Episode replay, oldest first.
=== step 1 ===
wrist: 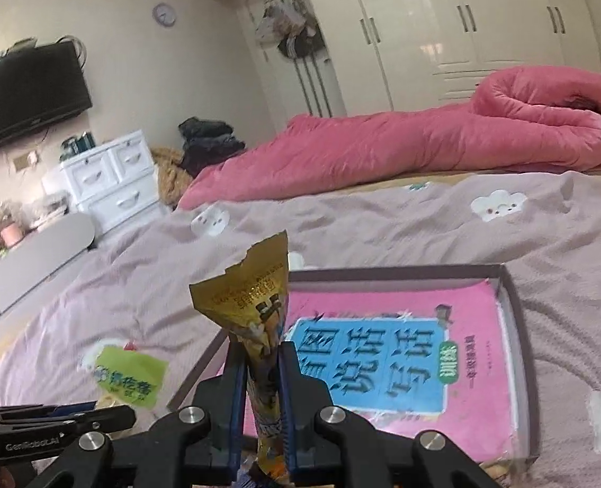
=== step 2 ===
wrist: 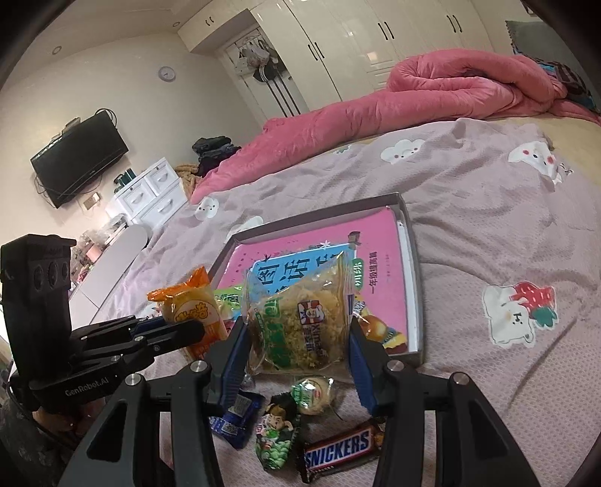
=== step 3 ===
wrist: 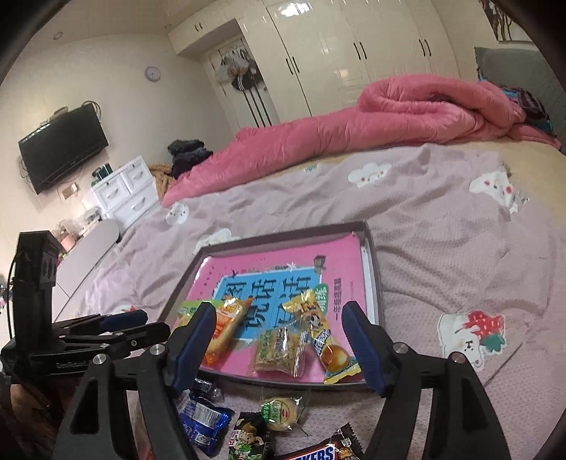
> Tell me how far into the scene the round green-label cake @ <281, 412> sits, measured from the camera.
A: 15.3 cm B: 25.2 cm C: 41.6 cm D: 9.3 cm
A: 15.3 cm
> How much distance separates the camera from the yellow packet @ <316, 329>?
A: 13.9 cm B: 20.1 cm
B: 20.1 cm
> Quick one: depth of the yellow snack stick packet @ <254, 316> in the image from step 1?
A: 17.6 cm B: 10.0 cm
B: 10.0 cm
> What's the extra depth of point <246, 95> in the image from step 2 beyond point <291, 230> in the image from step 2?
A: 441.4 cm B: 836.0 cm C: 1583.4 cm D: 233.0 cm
D: 233.0 cm
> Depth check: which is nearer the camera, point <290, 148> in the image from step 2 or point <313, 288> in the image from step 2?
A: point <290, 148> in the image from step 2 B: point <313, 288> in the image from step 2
B: point <313, 288> in the image from step 2
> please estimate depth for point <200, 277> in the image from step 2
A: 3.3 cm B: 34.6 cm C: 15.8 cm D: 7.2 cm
C: 15.8 cm
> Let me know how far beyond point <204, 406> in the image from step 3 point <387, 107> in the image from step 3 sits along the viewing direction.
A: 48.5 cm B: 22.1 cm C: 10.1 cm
A: 48.5 cm
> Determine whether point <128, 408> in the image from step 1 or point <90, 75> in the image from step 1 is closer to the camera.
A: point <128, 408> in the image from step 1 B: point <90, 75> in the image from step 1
A: point <128, 408> in the image from step 1
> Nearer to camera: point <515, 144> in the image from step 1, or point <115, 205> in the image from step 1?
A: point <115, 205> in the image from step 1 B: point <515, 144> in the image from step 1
B: point <515, 144> in the image from step 1
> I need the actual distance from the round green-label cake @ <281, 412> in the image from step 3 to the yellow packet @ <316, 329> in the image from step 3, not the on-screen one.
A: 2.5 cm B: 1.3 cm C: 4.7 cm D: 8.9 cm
D: 8.9 cm
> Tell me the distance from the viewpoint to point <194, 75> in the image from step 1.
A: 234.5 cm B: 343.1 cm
A: 234.5 cm
